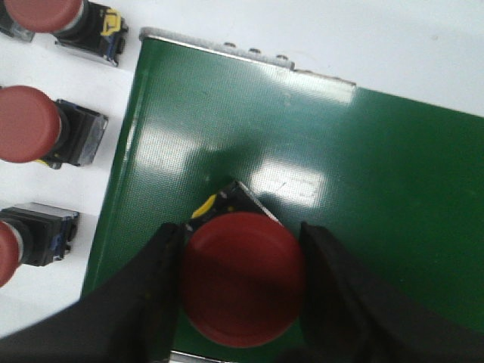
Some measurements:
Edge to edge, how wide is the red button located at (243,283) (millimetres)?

about 37 millimetres

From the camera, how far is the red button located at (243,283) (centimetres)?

about 11.0 centimetres

